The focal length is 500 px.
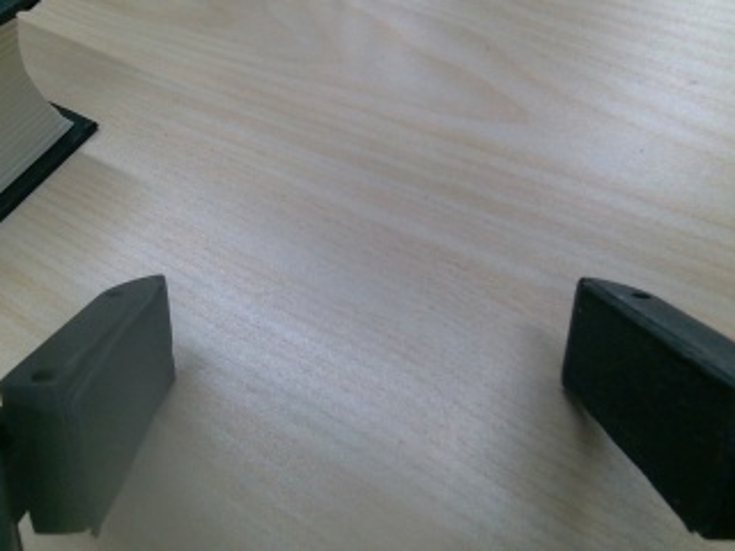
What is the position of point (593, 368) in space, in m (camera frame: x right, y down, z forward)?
(0.037, 0.015, 0.085)

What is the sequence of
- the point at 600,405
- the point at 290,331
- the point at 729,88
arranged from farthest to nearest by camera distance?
1. the point at 729,88
2. the point at 290,331
3. the point at 600,405

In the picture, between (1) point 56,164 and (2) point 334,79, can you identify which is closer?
(1) point 56,164

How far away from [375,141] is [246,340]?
0.064m

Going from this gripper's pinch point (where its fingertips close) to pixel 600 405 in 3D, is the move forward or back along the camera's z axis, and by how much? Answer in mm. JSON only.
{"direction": "back", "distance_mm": 28}

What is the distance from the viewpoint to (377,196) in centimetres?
12.5

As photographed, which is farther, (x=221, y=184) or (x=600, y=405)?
(x=221, y=184)

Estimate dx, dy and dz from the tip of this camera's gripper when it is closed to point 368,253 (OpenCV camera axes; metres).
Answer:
(0.001, -0.011, 0.004)

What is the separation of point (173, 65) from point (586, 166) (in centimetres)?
11.9

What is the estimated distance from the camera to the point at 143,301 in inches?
2.97

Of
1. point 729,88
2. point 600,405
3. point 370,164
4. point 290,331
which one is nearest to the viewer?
point 600,405

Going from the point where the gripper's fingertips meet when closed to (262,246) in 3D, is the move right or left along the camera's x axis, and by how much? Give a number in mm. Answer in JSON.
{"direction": "left", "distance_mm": 23}

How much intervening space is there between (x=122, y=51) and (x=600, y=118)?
0.140 meters

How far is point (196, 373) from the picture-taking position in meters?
0.100

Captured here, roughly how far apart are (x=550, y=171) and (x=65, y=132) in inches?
5.02

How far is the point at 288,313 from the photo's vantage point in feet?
0.356

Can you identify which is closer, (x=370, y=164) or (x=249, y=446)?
(x=249, y=446)

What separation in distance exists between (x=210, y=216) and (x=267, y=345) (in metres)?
0.037

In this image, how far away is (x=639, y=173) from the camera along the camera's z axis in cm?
13.5

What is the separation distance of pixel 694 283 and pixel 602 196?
29 mm

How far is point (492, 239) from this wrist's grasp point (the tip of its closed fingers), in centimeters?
3.5

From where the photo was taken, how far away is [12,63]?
4.10 inches

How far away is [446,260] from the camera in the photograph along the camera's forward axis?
4.64 inches

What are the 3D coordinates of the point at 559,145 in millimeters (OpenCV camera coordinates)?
(51, -35, 138)

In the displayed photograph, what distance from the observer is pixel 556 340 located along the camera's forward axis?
4.34 inches

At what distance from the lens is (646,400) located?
0.075 m

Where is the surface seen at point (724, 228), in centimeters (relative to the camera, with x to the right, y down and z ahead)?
(8.6, -1.1, 12.8)
